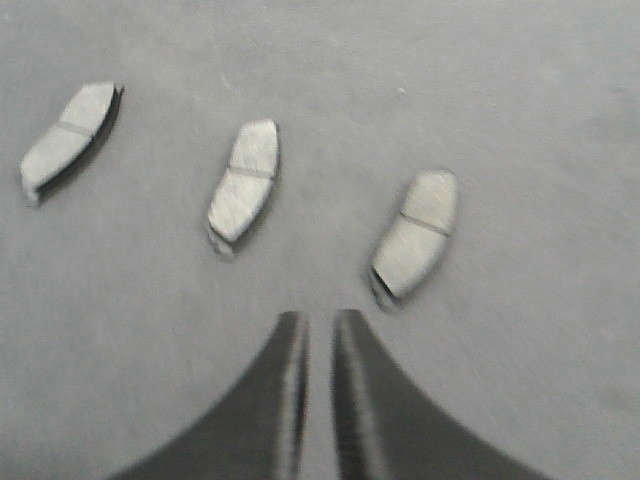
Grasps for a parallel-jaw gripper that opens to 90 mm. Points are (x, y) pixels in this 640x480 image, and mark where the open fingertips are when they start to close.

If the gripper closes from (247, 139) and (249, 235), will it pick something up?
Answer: No

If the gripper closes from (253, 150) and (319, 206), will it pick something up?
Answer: No

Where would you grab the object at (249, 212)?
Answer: [[214, 173], [288, 188]]

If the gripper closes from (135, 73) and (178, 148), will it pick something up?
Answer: No

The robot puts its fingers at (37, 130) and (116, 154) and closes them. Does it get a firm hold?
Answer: Yes

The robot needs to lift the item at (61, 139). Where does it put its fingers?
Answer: [[45, 129], [110, 151]]

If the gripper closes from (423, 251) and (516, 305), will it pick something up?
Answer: No

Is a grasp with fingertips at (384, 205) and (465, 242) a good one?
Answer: Yes

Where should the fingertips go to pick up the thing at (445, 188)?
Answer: [[377, 221], [459, 256]]

